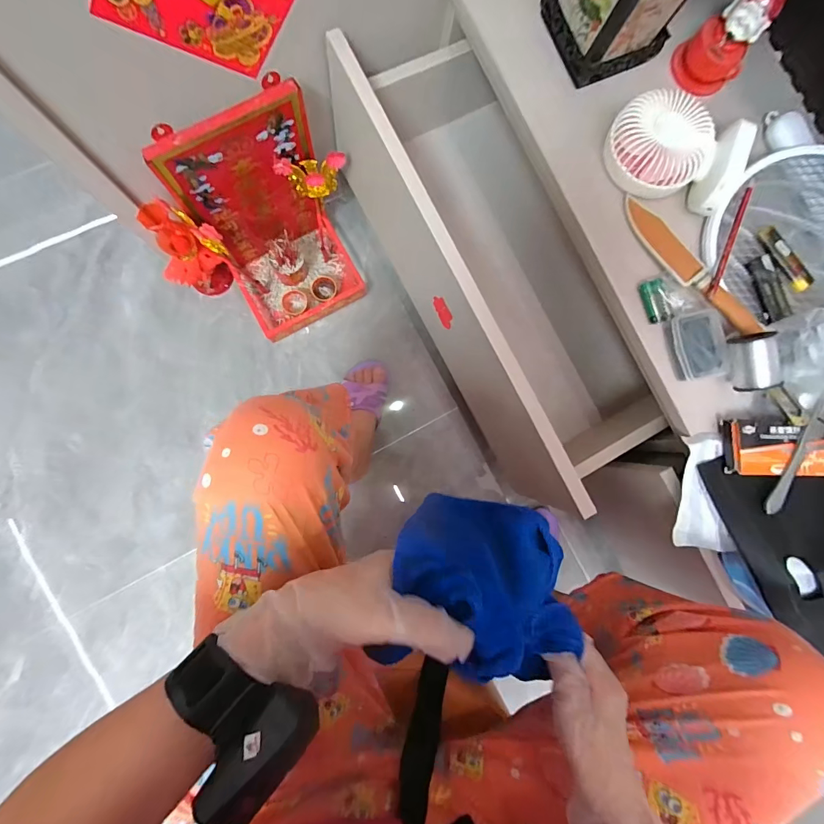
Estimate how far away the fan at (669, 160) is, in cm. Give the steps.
Edge pixels: (609, 127), (740, 181)
True size ≈ 16.0 cm
Size in pixels = sqrt((740 - 609)^2 + (181 - 127)^2) = 142 px
Focal length ≈ 400 px
Distance = focal length * true size / size in pixels = 400 * 16.0 / 142 = 45.1 cm
